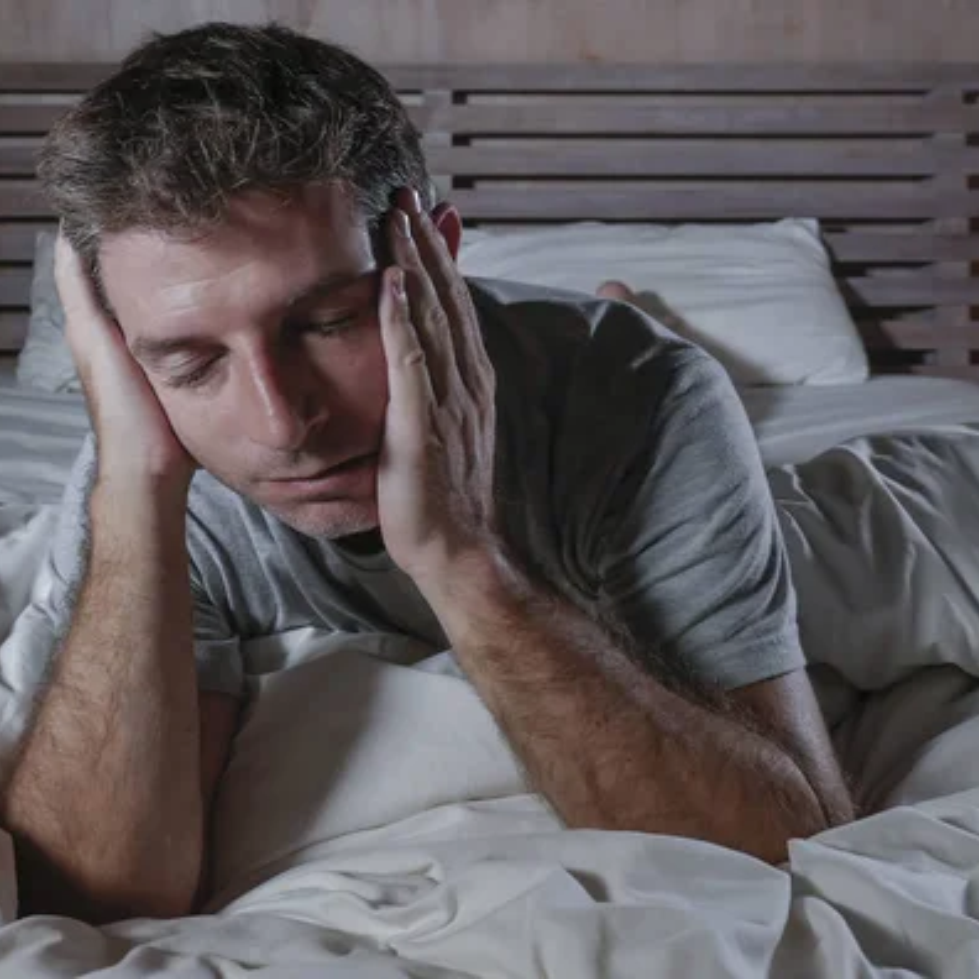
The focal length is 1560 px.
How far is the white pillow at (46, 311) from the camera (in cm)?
296.9
